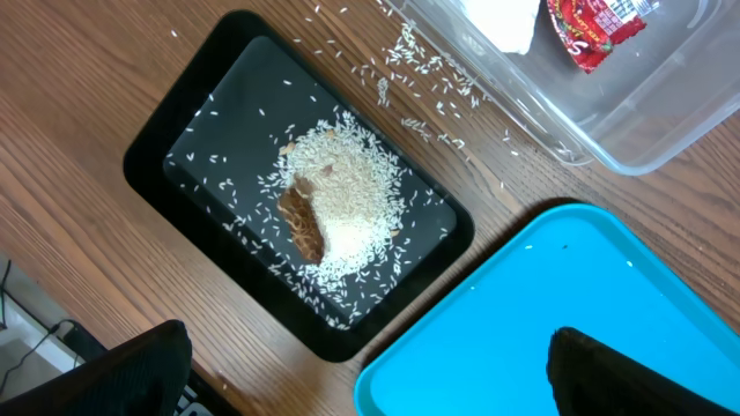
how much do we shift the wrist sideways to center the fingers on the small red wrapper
0.169 m to the right.
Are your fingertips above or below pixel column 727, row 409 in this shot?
Above.
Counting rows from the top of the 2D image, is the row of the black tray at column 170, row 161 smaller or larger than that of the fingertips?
Smaller.
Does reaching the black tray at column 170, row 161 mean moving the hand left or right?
Left.
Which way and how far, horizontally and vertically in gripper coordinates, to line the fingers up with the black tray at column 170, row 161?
0.192 m to the left, 0.043 m down.
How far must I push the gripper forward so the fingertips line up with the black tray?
~0.269 m.
